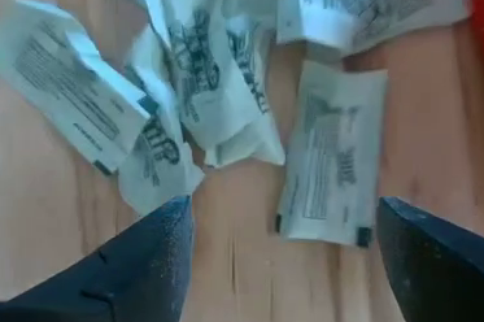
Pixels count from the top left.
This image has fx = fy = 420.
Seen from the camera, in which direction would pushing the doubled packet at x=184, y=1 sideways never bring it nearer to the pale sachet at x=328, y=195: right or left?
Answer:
left
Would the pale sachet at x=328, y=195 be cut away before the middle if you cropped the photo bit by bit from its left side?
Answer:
no
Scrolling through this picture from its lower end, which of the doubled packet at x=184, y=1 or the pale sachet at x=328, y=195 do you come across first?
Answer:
the pale sachet
